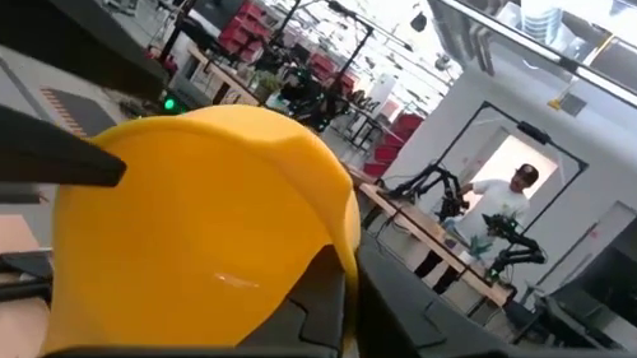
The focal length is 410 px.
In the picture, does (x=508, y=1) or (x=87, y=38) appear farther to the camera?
(x=508, y=1)

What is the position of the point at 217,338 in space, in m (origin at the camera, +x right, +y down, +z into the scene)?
(-0.031, 0.048, 0.122)

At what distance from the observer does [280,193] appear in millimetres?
130

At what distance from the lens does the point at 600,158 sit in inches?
147.88

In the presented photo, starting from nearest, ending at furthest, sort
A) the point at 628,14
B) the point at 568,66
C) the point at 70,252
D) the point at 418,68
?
the point at 70,252
the point at 628,14
the point at 568,66
the point at 418,68

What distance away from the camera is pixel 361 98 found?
502.0 centimetres

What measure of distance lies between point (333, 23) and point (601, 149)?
2862mm

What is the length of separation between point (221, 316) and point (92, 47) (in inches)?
3.35

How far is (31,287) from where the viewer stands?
58.3cm

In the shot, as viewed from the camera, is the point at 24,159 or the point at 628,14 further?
the point at 628,14

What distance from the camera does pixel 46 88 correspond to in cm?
316.9

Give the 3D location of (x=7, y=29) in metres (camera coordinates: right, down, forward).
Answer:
(-0.081, -0.039, 0.104)

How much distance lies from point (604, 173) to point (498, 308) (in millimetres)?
1823

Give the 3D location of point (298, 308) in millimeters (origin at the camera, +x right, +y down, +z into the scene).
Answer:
(-3, 22, 70)

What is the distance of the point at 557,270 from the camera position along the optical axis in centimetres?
369.6

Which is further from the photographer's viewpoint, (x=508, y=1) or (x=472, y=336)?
(x=508, y=1)

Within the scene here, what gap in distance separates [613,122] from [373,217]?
7.690 ft

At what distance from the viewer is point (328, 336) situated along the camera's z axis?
0.200ft

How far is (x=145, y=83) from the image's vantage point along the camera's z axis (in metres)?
0.12

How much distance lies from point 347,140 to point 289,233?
195.59 inches

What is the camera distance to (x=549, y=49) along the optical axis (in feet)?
12.41

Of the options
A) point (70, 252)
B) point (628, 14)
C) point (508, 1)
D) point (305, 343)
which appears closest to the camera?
point (305, 343)

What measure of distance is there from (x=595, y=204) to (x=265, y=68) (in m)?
3.24
